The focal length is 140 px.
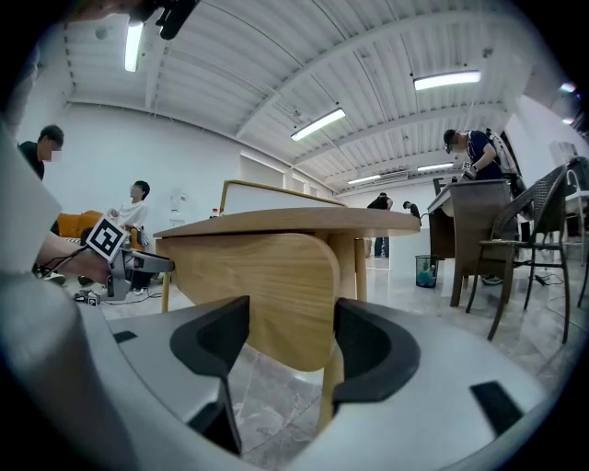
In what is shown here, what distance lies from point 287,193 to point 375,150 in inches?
179.75

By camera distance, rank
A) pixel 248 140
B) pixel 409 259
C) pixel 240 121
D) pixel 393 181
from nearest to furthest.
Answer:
pixel 409 259, pixel 240 121, pixel 248 140, pixel 393 181

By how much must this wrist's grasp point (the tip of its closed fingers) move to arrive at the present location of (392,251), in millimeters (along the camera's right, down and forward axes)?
(1412, 223, 1584)

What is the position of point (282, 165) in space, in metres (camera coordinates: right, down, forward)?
(-0.281, -2.047, 4.004)

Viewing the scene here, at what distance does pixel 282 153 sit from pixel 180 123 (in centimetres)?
263.9

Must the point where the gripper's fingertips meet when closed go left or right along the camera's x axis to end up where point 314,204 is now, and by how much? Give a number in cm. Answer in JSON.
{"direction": "right", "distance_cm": 4.1}

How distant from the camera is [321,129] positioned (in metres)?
2.544

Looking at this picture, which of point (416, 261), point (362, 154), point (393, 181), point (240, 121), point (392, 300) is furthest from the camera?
point (393, 181)

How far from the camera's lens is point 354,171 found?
4466mm

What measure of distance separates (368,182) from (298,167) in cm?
292.3

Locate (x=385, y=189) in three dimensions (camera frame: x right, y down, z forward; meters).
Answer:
(3.628, -1.677, 4.710)

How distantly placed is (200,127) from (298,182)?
337.2 cm

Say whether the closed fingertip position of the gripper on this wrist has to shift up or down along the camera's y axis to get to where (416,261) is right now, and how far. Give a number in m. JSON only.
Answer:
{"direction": "down", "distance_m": 0.226}

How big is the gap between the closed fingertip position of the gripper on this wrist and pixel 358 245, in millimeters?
328

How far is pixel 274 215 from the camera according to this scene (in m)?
0.097

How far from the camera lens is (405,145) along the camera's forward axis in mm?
2844

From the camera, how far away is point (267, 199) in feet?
0.563

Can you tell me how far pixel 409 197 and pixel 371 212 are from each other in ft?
19.356

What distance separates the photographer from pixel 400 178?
406.3cm

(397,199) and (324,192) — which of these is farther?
(324,192)

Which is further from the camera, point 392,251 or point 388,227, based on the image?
point 392,251

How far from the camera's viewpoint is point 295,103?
2023mm

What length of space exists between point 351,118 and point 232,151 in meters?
2.705

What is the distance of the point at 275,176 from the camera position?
3899mm

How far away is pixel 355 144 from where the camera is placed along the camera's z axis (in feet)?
10.510

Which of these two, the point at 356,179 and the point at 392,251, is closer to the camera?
the point at 392,251

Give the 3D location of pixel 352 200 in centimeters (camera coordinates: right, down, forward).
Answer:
(261.4, -137.3, 562.1)
